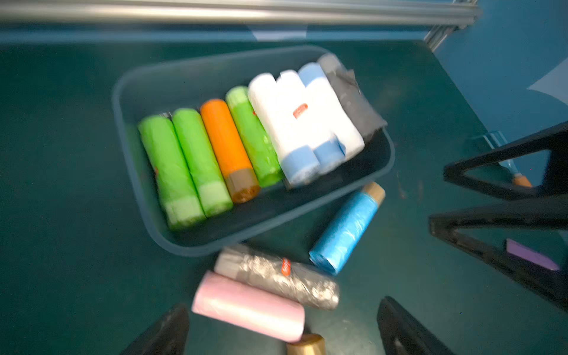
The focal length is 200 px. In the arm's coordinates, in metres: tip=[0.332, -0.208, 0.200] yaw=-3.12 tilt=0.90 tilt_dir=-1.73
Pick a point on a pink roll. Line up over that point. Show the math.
Pink roll: at (249, 307)
Where the gripper would land: (251, 292)
Offset right in the image ≈ -0.001 m
Offset up in the image ≈ -0.014 m
Image right, in the arm's axes = (cos(yaw), sin(yaw)) = (cos(-3.12), sin(-3.12)) = (-1.000, -0.022)
Image up, in the arm's axes = (-sin(yaw), cos(yaw)) = (0.022, -1.000)
Move = offset right × image right + offset up × image up = -0.001 × (-1.000, -0.022) + (-0.014) × (0.022, -1.000) = (0.001, 0.014) m
Goal = tip + move = (0.332, -0.208) + (0.001, 0.014) = (0.333, -0.194) m
Distance to move = √(0.001² + 0.014²) = 0.014 m
Lined up before moving (within 0.02 m)? 0.014 < 0.02, so yes
